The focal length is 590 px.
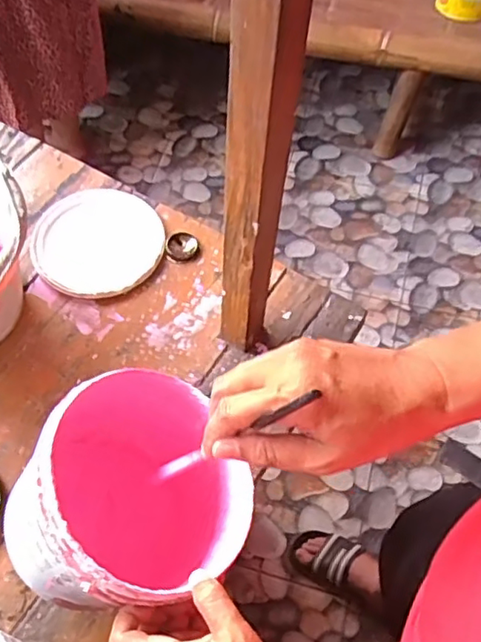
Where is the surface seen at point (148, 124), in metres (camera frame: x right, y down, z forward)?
(-0.326, -0.670, 2.120)

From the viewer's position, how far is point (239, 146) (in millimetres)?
494

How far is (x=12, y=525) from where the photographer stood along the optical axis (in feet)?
1.789

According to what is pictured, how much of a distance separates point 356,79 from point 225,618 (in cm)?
216.2

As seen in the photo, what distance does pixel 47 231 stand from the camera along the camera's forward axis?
835mm

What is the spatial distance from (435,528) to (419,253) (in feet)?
4.063

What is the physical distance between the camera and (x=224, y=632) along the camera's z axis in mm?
374

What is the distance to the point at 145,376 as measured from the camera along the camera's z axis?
48.6 centimetres

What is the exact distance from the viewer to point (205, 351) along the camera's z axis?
744 millimetres

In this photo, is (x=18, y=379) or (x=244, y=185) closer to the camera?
(x=244, y=185)

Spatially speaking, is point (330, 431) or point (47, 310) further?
point (47, 310)

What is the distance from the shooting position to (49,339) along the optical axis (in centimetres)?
75.0

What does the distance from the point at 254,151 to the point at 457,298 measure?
4.442 feet

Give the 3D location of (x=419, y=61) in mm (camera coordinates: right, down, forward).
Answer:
(475, -689, 1764)

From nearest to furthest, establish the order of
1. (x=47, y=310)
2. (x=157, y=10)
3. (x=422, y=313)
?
1. (x=47, y=310)
2. (x=422, y=313)
3. (x=157, y=10)

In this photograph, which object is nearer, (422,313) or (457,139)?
(422,313)

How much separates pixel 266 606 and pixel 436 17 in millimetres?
1642

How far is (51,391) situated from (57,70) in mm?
1233

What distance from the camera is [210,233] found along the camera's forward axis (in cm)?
84.9

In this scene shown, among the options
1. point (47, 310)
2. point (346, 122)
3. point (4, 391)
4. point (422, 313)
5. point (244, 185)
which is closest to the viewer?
point (244, 185)

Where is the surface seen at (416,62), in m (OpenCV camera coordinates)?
(0.465, -0.688, 1.764)

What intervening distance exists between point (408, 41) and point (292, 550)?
1383 mm

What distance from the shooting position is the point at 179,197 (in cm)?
189.9
